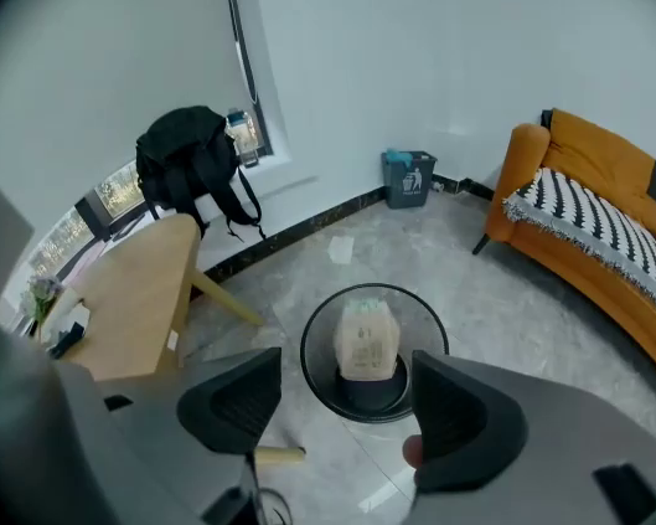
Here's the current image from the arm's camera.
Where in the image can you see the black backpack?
<192, 160>
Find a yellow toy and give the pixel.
I can't tell, because I don't see any yellow toy.
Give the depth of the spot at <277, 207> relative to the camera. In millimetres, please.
Somewhere near 781 millimeters.
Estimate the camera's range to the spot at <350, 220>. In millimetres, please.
Roughly 995 millimeters.
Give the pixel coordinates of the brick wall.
This image doesn't seem to have a brick wall in it.
